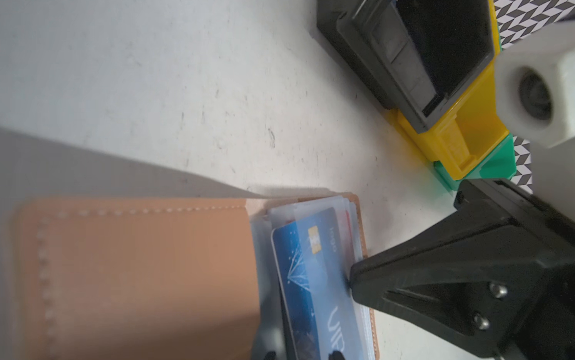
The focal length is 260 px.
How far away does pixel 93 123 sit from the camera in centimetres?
7.4

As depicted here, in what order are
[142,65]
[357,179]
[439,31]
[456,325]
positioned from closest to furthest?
1. [142,65]
2. [456,325]
3. [357,179]
4. [439,31]

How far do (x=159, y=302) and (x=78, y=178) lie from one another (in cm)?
3.8

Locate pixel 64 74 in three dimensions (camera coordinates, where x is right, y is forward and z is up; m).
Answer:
(-0.058, 0.072, 0.025)

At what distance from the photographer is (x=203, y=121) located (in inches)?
3.88

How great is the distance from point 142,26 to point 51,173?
52mm

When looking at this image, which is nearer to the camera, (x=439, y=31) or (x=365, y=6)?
(x=365, y=6)

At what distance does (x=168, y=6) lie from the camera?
0.098m

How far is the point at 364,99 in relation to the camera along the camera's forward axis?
0.695 feet

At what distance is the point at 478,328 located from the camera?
123mm

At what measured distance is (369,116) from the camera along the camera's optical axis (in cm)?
21.4

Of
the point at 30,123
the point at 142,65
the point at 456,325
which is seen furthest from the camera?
the point at 456,325

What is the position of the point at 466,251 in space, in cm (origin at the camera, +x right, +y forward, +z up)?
(8.3, 11.6, -3.1)

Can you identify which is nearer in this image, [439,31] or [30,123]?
[30,123]

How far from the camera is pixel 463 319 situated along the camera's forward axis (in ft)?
0.433

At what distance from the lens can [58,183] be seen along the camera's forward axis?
0.066 metres

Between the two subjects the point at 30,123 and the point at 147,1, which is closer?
the point at 30,123

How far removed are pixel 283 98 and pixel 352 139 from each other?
70mm

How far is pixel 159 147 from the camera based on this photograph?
8.5cm

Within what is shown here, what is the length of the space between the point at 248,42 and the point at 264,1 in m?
0.029

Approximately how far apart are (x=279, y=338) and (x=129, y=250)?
0.078 m

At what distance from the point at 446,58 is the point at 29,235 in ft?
0.879

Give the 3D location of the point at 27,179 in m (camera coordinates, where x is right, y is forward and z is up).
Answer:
(-0.061, 0.062, 0.000)
